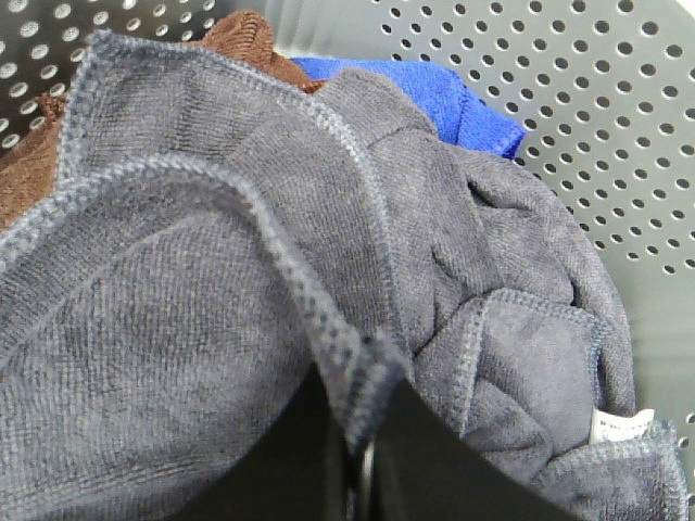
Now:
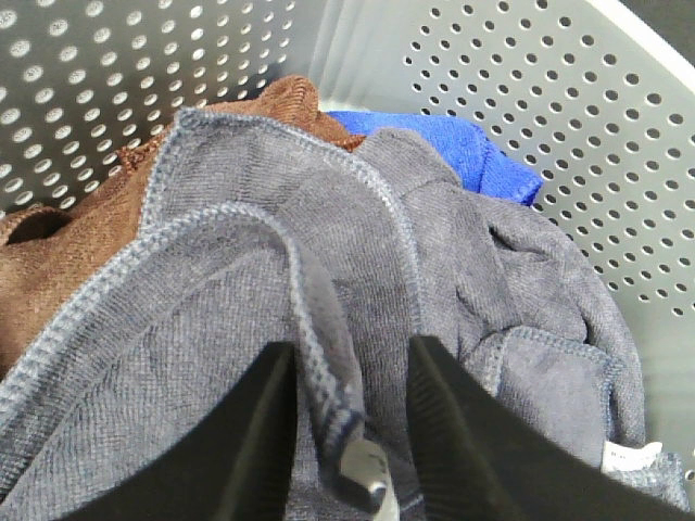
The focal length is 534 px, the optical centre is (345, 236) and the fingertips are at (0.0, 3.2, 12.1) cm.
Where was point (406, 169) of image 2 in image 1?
[374, 115]
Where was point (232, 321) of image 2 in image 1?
[167, 292]
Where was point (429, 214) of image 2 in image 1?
[400, 165]
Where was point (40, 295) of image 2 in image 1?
out of view
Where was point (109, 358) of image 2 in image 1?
[23, 337]
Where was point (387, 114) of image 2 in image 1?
[354, 61]
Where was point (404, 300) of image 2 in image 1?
[374, 262]
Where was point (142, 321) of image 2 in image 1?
[64, 293]
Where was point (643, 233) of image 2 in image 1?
[633, 186]
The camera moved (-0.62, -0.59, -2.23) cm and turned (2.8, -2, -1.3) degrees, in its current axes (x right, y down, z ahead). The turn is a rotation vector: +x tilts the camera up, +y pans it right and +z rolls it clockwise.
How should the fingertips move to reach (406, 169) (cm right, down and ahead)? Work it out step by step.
In image 1: (374, 115)
Lens distortion: small
With the camera's turn undone = (374, 115) rotated by (-2.8, 2, 1.3) degrees = (395, 143)
Parallax in y = 143 − 169 = -26 px
Pixels from centre = 143 − 236 = -93 px
Depth = (focal length × move down − pixels from centre × move ahead) ÷ parallax = (534 × (-0.59) − (-93) × (-2.23)) ÷ (-26) = (-315.06 − 207.39) ÷ (-26) = -522.45 ÷ (-26) = 20.1 cm
Right of the camera = (x − centre x) × depth ÷ focal length = (406 − 345) × 20.1 ÷ 534 = 2.3 cm
Down from the camera = (y − centre y) × depth ÷ focal length = (169 − 236) × 20.1 ÷ 534 = -2.5 cm
Offset = (right, down, depth) − fingertips = (2.3, -2.5, 20.1) − (0.0, 3.2, 12.1) = (2.3, -5.7, 8.0) cm
Would closing now pinch that exact spot? no
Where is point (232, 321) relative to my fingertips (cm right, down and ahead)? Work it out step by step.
In image 1: (167, 292)
Lens distortion: small
With the camera's turn undone = (167, 292) rotated by (-2.8, 2, 1.3) degrees = (185, 314)
Parallax in x = 185 − 232 = -47 px
Pixels from centre = 185 − 345 = -160 px
Depth = (focal length × move right − pixels from centre × move ahead) ÷ parallax = (534 × (-0.62) − (-160) × (-2.23)) ÷ (-47) = (-331.08 − 356.8) ÷ (-47) = -687.88 ÷ (-47) = 14.6 cm
Right of the camera = (x − centre x) × depth ÷ focal length = (232 − 345) × 14.6 ÷ 534 = -3.1 cm
Down from the camera = (y − centre y) × depth ÷ focal length = (321 − 236) × 14.6 ÷ 534 = 2.3 cm
Offset = (right, down, depth) − fingertips = (-3.1, 2.3, 14.6) − (0.0, 3.2, 12.1) = (-3.1, -0.9, 2.5) cm
Would closing now pinch that exact spot? no
